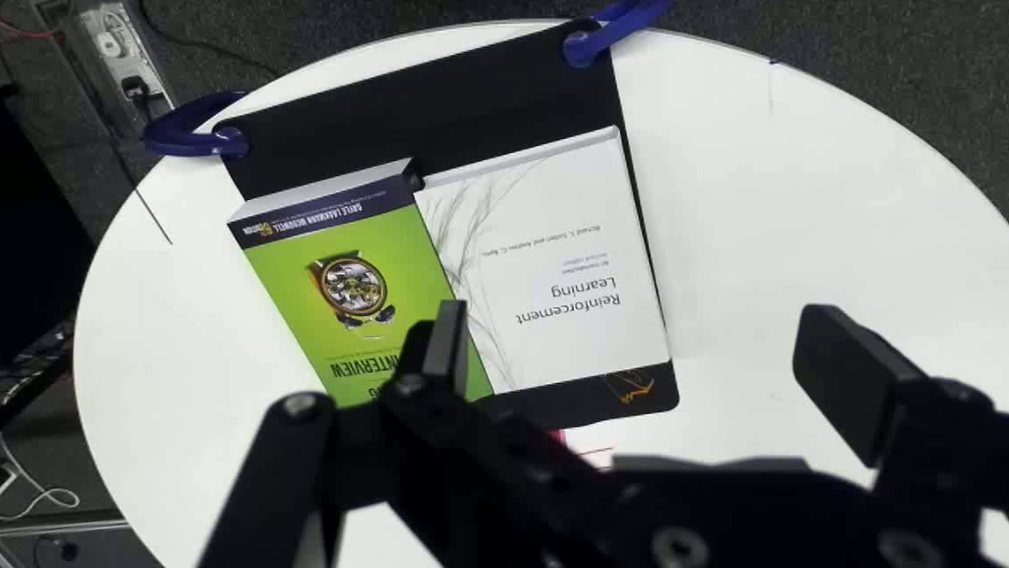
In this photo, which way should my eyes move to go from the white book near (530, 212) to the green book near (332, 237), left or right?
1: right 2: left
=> 2
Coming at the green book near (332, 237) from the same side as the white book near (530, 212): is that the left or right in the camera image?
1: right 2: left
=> 1
